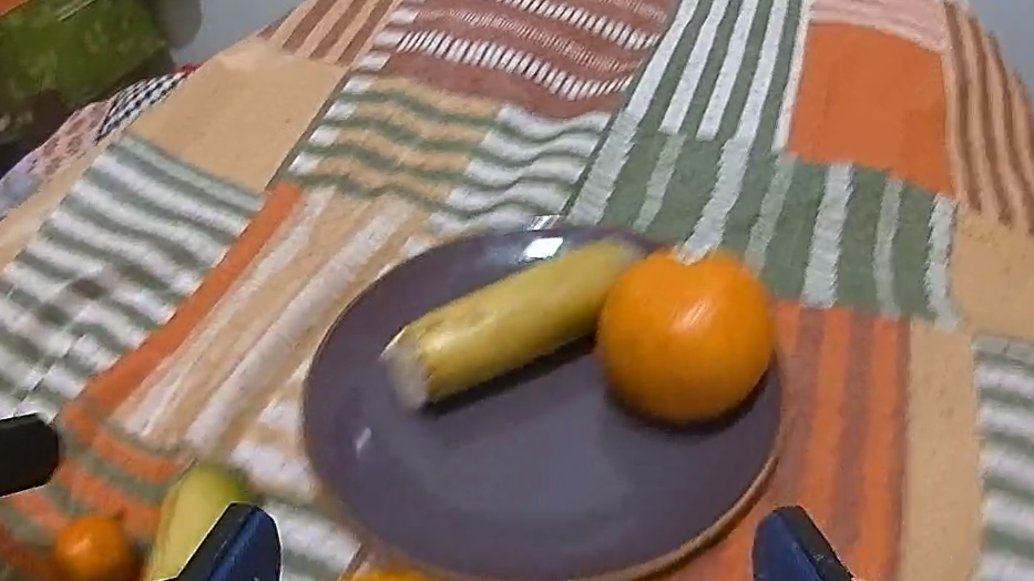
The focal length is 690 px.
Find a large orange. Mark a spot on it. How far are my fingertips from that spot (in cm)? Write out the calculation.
Where the fingertips would meet: pixel (517, 528), depth: about 12.9 cm
Large orange: pixel (683, 338), depth: about 23.2 cm
Forward = object depth - fingertip depth = 23.2 - 12.9 = 10.3 cm
Right of the fingertips: about 5.8 cm
Down from the fingertips: about -3.7 cm
Total distance = sqrt(forward^2 + right^2 + down^2) = sqrt(10.3^2 + 5.8^2 + (-3.7)^2) = 12.4 cm
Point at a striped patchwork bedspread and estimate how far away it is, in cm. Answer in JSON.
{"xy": [823, 118], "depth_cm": 39.0}
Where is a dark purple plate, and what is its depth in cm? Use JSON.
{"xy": [529, 488], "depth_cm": 24.3}
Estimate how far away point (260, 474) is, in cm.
26.1
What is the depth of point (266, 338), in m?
0.301
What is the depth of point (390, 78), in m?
0.438
